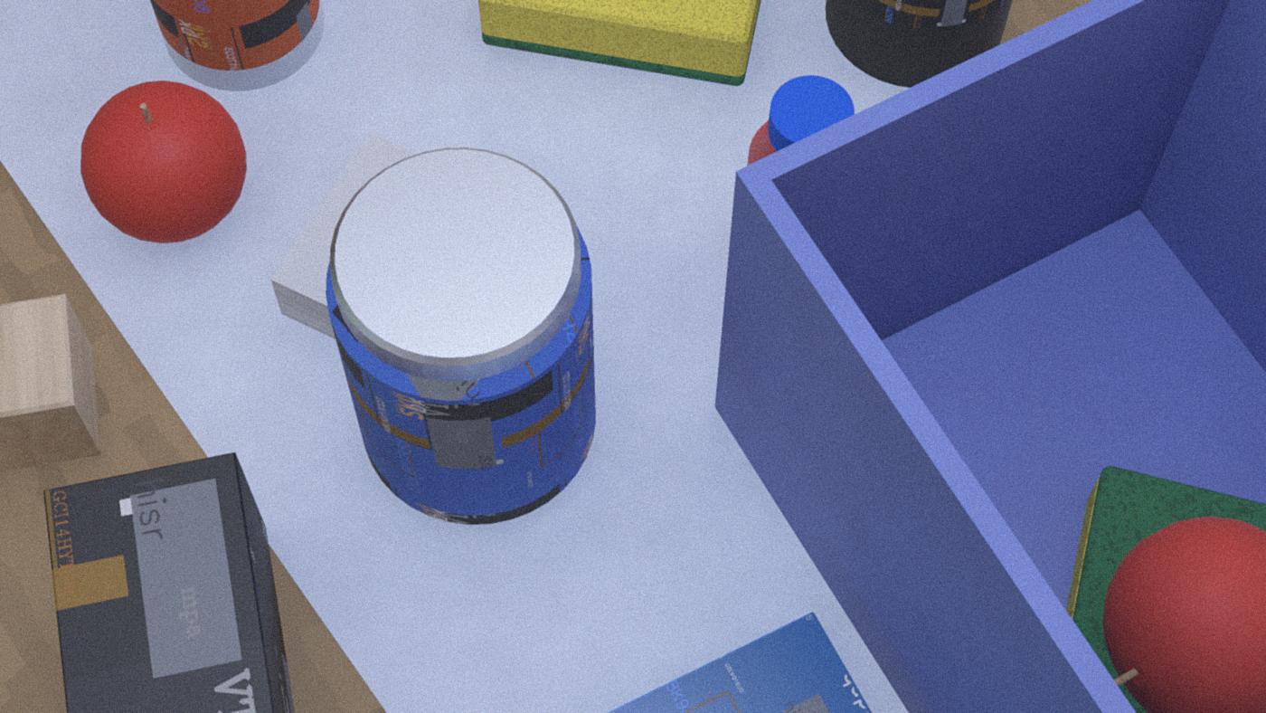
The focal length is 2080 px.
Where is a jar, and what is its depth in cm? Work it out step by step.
Location: (466, 333)
Opposite edges: (336, 340), (593, 332)
Size in pixels = sqrt((593 - 336)^2 + (340 - 332)^2) = 257 px
Physical size: about 8.5 cm
Depth = focal length * physical size / size in pixels = 2080 * 8.5 / 257 = 68.8 cm
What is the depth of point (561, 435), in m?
0.732
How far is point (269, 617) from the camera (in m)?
0.714
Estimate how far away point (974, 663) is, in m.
0.649
